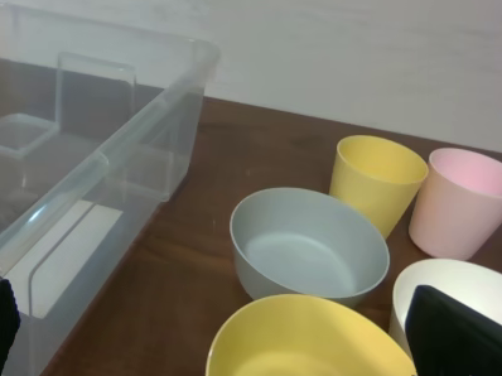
Is the pixel column number of the pink cup at x=488, y=181 lower than that of the image's centre column? Answer: no
To make the centring error on the pink cup at x=488, y=181 worse, should the camera be rotated right or left? Answer: left
If this photo were printed mirror-reversed across a two-page spread, which page would the yellow cup at x=390, y=165 be on, right or left? Answer: left
